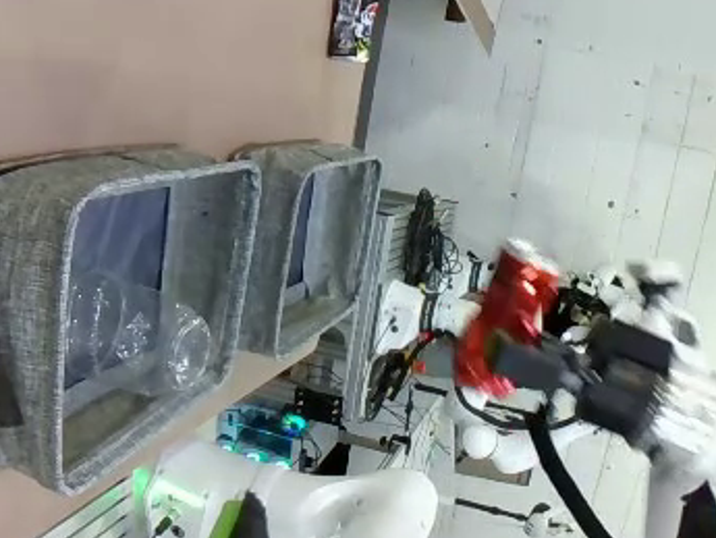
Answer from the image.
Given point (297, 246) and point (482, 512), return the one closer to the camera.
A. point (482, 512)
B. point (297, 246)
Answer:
B.
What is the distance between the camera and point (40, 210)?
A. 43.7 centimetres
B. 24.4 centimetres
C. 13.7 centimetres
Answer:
A.
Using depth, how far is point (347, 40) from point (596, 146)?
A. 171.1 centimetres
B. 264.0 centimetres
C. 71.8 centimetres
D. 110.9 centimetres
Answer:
B.
